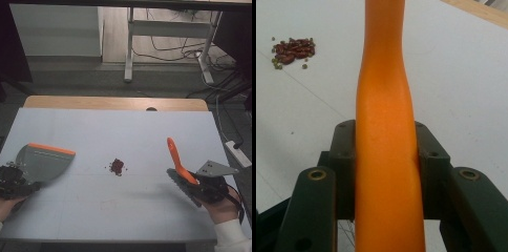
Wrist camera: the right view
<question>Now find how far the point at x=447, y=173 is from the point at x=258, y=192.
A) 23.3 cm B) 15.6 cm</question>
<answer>B) 15.6 cm</answer>
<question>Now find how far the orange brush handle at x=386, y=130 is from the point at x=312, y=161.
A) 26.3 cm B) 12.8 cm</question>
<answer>B) 12.8 cm</answer>
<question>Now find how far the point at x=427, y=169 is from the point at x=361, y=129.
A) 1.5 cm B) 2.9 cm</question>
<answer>B) 2.9 cm</answer>
